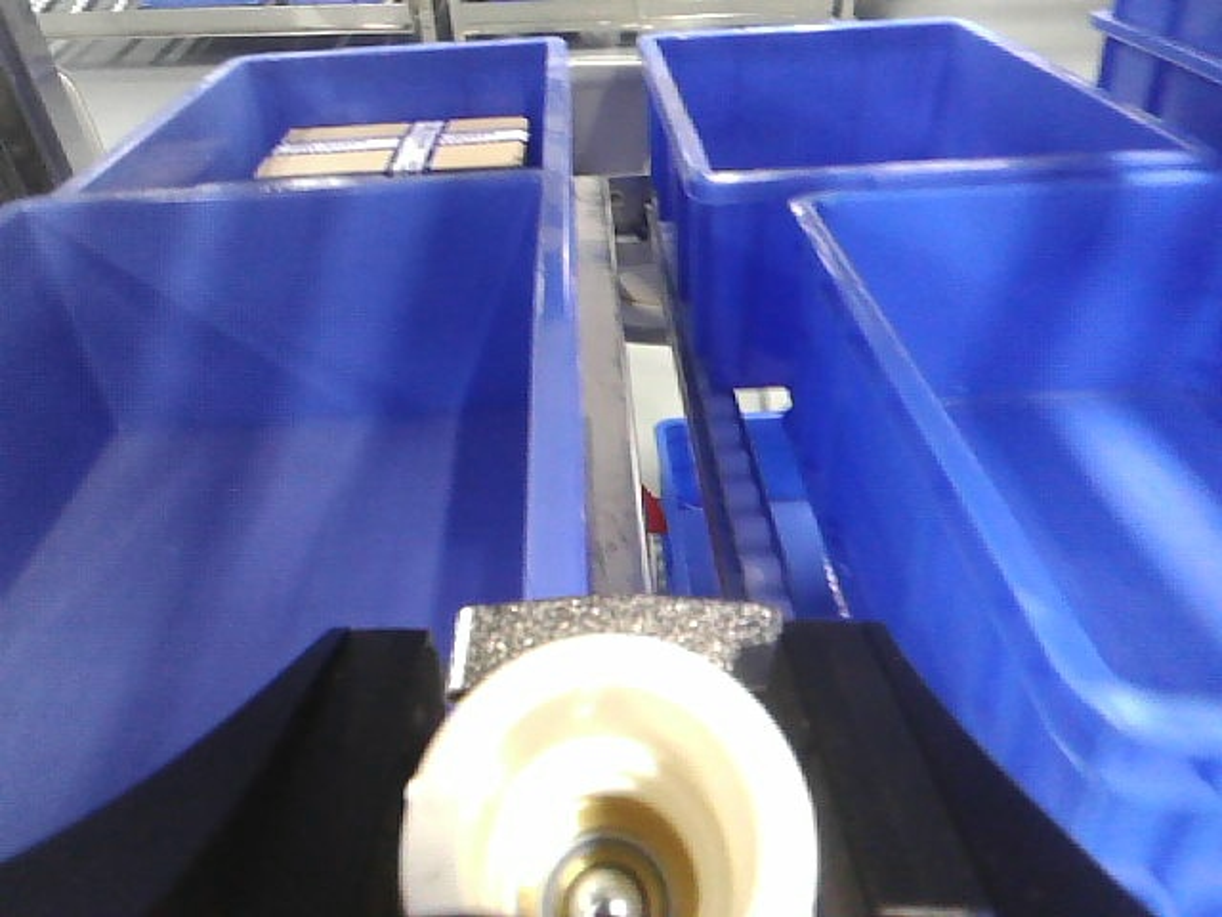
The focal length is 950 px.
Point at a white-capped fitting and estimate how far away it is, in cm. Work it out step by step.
Location: (613, 768)
Edges: (415, 775), (800, 775)
Span in pixels = 800 − 415 = 385 px
True span ≈ 3.6 cm
Distance = focal length × true span / span in pixels = 950 × 3.6 / 385 = 8.9 cm
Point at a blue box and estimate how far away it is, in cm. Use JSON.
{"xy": [770, 115], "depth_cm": 99.3}
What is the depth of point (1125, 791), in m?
0.252
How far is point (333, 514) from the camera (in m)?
0.580
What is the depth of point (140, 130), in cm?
73.0
